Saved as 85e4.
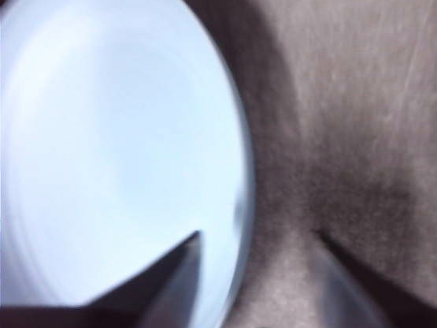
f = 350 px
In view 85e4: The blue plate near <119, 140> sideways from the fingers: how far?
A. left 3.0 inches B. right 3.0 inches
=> A
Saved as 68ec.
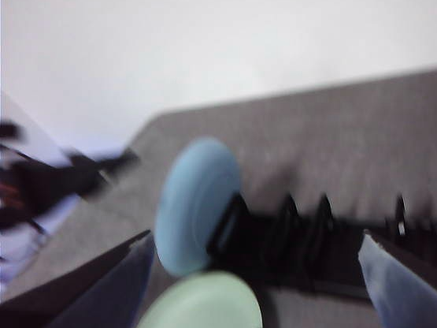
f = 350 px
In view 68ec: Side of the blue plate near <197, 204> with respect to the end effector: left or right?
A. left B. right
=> A
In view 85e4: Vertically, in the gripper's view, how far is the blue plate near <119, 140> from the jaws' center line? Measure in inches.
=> Up 0.7 inches.
